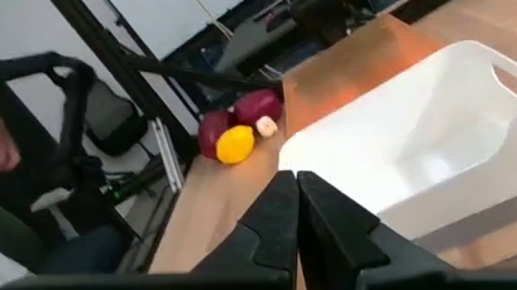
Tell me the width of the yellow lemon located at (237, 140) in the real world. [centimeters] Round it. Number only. 6
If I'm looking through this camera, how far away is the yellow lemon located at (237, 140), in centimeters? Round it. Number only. 67
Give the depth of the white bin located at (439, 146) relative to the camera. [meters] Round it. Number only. 0.39
